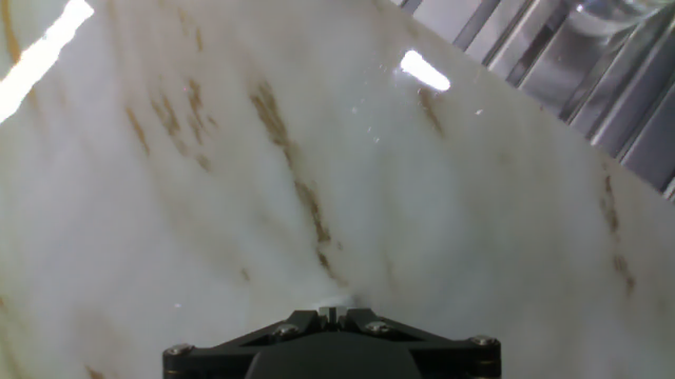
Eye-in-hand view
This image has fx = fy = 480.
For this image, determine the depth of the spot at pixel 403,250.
286 millimetres from the camera.
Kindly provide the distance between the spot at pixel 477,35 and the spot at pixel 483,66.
Just about 20 millimetres.
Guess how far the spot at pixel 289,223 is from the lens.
Somewhere near 283 millimetres.
